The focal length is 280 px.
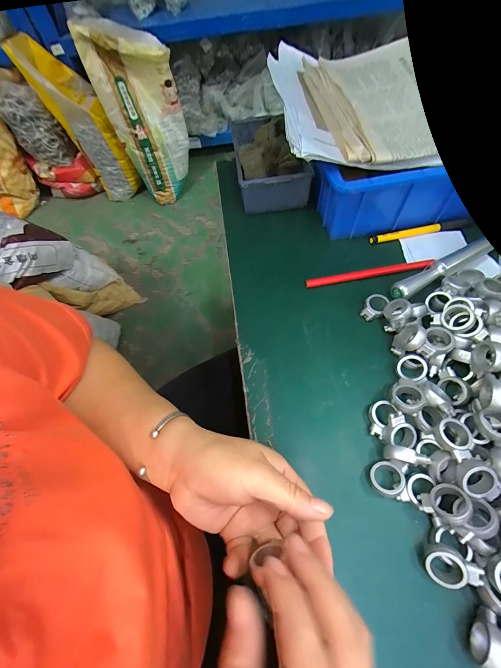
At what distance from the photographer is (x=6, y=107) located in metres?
1.843

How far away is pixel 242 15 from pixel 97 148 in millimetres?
967

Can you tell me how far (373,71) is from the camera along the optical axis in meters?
0.339

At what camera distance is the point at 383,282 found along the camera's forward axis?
329mm

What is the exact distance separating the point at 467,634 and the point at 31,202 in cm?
252.4

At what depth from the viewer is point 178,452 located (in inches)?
8.19

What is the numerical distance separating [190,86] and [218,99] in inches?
6.45

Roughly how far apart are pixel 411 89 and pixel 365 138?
0.112m

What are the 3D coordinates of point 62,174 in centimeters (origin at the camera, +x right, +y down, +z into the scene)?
(-117.5, -99.7, 178.1)

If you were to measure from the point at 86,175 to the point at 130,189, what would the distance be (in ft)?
1.339

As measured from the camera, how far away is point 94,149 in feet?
5.215

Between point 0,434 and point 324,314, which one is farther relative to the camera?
point 324,314

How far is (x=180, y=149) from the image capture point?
54.85 inches

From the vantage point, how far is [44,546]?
5.75 inches

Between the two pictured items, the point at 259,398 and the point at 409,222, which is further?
the point at 409,222

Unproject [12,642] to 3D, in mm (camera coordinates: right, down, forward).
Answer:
(-108, 140, 129)

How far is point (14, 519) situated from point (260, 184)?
363mm

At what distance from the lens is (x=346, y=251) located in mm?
357

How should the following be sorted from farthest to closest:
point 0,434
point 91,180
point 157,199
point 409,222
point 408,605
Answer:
point 91,180 → point 157,199 → point 409,222 → point 408,605 → point 0,434

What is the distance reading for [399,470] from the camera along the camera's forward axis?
0.234 metres

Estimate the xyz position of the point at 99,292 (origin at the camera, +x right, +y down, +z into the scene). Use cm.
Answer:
(-61.2, -16.6, 114.9)

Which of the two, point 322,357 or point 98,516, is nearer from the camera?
point 98,516

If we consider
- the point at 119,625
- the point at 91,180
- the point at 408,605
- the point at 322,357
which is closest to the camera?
the point at 119,625
